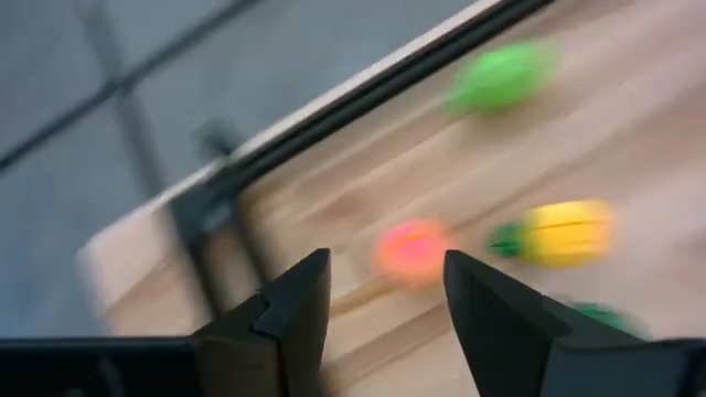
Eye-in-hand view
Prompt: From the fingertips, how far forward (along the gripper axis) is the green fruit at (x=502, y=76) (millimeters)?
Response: Approximately 194 millimeters.

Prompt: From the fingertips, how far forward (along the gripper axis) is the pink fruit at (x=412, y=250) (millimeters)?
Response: Approximately 165 millimeters.

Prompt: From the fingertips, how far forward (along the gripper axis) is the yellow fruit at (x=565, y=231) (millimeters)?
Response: Approximately 130 millimeters.

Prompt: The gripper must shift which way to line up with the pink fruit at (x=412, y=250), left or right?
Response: Right.

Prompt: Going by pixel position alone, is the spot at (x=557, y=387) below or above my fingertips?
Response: Below.

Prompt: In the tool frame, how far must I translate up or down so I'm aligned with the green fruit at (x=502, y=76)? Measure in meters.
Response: Up 0.052 meters.

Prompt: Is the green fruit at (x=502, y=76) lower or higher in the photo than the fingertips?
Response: Higher.

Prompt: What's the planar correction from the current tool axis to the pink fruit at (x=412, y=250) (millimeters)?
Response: Right 35 millimeters, down 82 millimeters.

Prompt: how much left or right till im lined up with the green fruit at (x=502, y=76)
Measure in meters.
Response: Right 0.102 meters.

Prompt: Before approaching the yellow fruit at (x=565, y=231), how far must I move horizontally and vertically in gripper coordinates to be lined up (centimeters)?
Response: Right 13.5 centimeters, down 4.8 centimeters.

